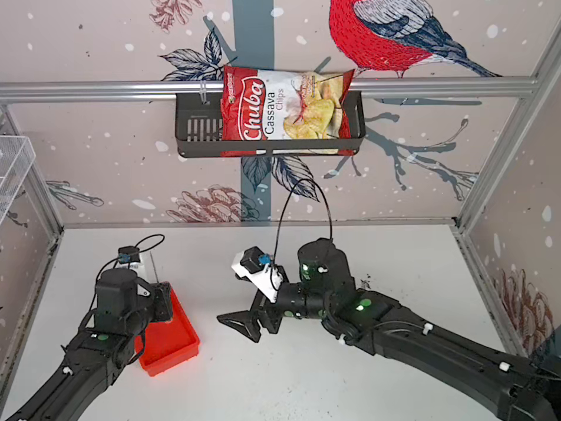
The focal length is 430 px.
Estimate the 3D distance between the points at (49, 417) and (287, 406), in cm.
53.7
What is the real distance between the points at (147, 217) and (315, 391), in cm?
68.9
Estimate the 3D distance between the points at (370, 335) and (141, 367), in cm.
51.0
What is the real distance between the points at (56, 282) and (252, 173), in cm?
59.4
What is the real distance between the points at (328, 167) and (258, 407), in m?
0.65
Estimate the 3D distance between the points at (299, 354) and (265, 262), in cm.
39.0
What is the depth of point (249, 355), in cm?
97.1
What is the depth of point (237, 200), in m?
1.23
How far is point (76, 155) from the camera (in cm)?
111.0
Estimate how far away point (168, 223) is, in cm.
127.3
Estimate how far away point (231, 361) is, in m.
0.96
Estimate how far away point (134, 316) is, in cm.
72.1
